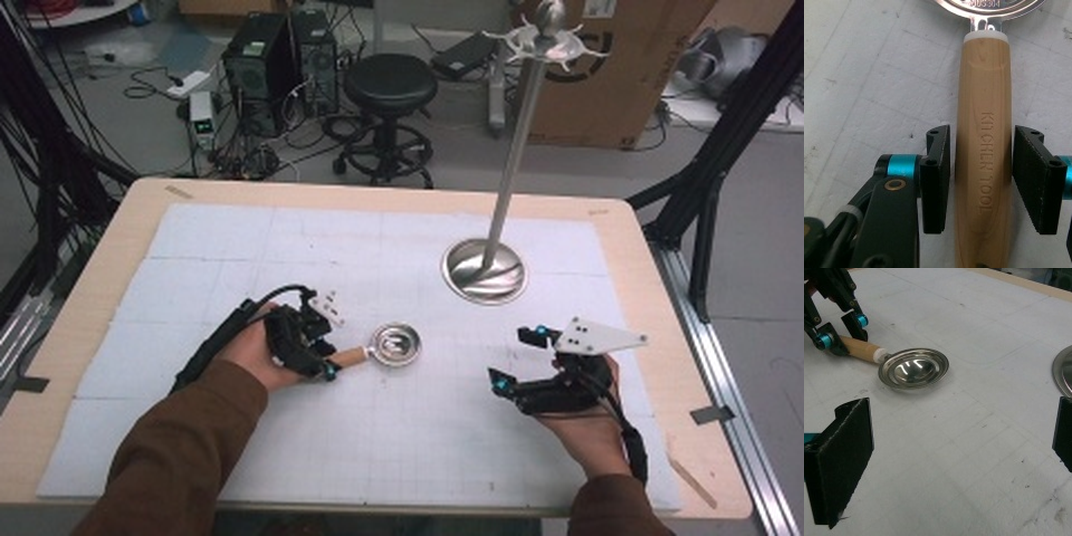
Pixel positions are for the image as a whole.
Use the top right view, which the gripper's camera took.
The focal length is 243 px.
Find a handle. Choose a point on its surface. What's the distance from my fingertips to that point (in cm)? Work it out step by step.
Where the fingertips would meet: at (980, 149), depth ≈ 11.4 cm
Handle: at (983, 139), depth ≈ 9.7 cm
Ahead = object depth - fingertip depth = 9.7 - 11.4 = -1.7 cm
Right of the fingertips ≈ 0.0 cm
Down from the fingertips ≈ -0.5 cm
Distance = √(ahead² + right² + down²) = √((-1.7)² + 0.0² + (-0.5)²) = 1.8 cm
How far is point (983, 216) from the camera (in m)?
0.094
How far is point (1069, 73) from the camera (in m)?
0.123
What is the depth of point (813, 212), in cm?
10.8
